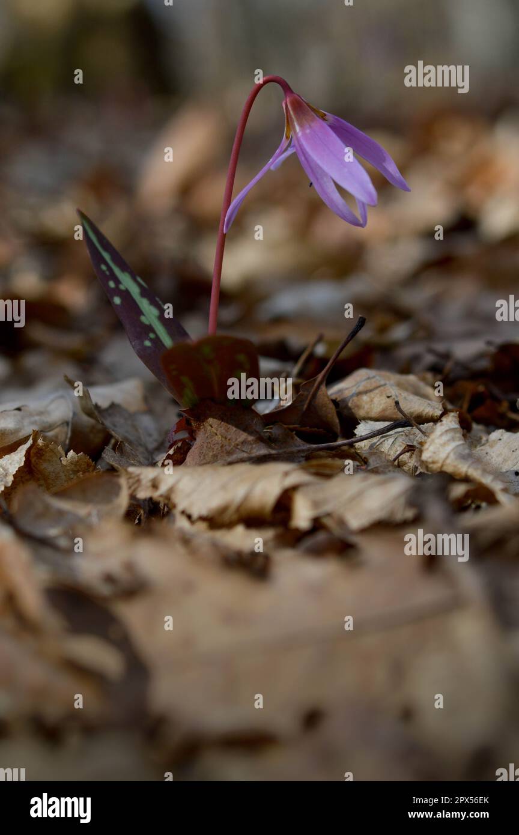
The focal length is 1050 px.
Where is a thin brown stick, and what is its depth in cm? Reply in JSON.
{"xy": [333, 361], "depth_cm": 26.1}
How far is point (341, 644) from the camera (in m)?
0.19
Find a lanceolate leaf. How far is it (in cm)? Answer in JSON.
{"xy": [133, 303], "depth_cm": 27.6}
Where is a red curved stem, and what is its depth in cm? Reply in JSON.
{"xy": [230, 190], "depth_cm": 27.7}
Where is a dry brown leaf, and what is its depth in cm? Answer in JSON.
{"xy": [315, 650], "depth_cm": 19.1}
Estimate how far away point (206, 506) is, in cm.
22.7
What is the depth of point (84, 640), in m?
0.19
